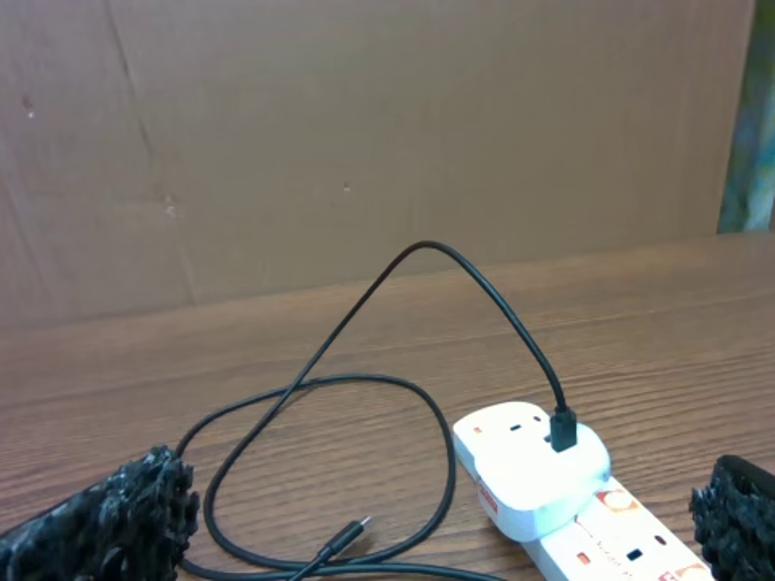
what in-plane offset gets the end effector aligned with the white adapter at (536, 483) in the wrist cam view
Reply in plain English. Shift 4.0 centimeters right and 12.7 centimeters down.
